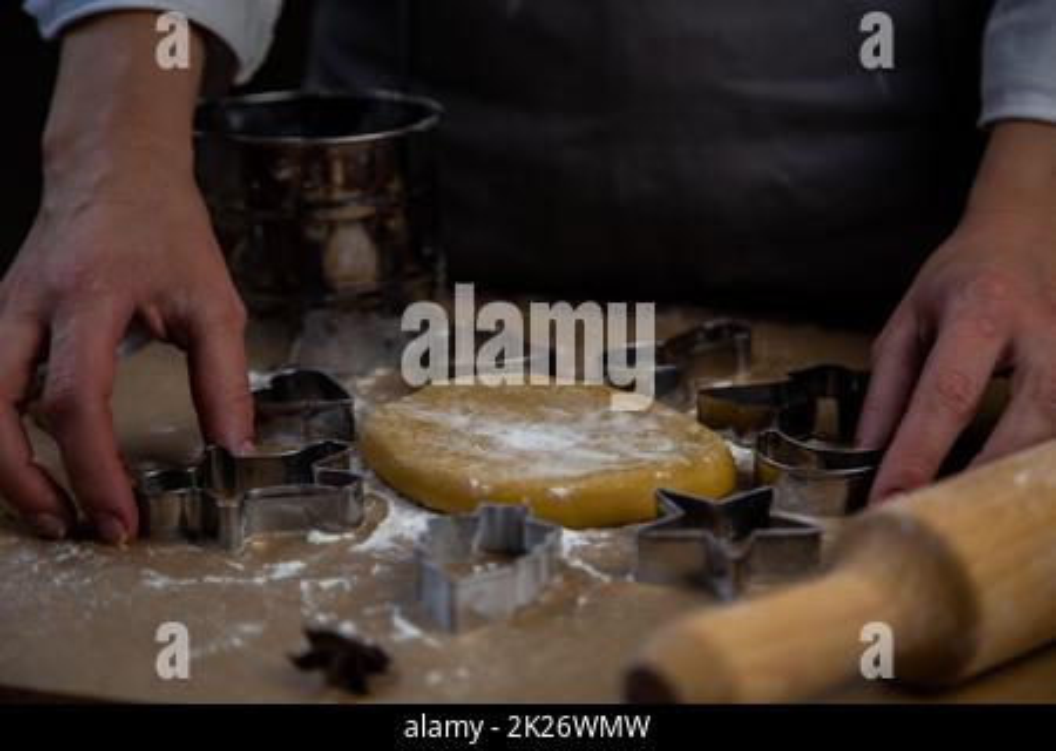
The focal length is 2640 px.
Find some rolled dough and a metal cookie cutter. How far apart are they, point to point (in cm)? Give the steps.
Rolled dough: pixel (543, 451), depth ~ 89.4 cm
Metal cookie cutter: pixel (252, 494), depth ~ 86.6 cm
Difference in the image plane ~ 9.7 cm
Depth difference = 89.4 - 86.6 = 2.8 cm
Straight-line distance = sqrt(difference in the image plane**2 + depth difference**2) = sqrt(9.7**2 + 2.8**2) = 10.1 cm
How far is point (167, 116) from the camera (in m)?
0.957
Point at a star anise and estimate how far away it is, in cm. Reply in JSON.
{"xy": [341, 660], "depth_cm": 76.7}
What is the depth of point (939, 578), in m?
0.747
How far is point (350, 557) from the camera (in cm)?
85.2
